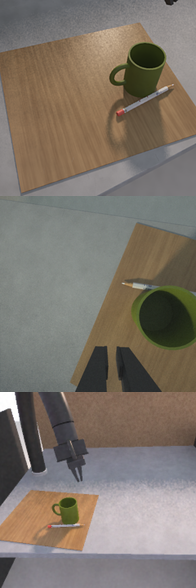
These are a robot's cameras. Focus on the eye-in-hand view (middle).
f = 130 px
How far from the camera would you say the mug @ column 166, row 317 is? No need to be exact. Approx. 221 mm
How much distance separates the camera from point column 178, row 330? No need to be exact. Approx. 180 mm
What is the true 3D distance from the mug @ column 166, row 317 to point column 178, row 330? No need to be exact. Approx. 43 mm
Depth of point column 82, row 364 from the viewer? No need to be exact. Approx. 246 mm
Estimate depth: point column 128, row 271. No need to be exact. Approx. 241 mm
